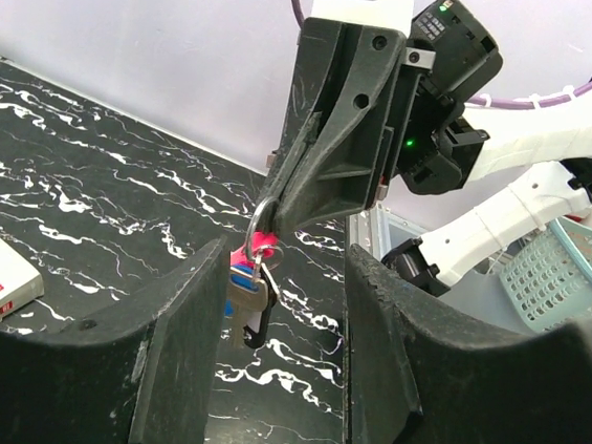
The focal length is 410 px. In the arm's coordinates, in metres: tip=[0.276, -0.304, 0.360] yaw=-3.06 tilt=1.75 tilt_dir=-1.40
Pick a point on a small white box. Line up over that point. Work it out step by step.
Small white box: at (0, 279)
Spot straight below the gripper: below the picture
Gap right in the picture ~ -0.173 m
Gap up in the picture ~ 0.160 m
Picture right, in the arm's axes = (cos(yaw), sin(yaw)) = (cos(-3.06), sin(-3.06)) = (-0.997, -0.082)
Picture up, in the arm's axes = (-sin(yaw), cos(yaw)) = (0.082, -0.997)
Move = gap right * picture right + gap up * picture up = -0.173 * (-0.997, -0.082) + 0.160 * (0.082, -0.997) = (0.186, -0.145) m
Goal = tip + move = (0.276, -0.304) + (0.186, -0.145) = (0.462, -0.449) m
Length of the move = sqrt(0.186**2 + (-0.145)**2) = 0.236 m
Lined up before moving (within 0.02 m)? 0.236 >= 0.02, so no
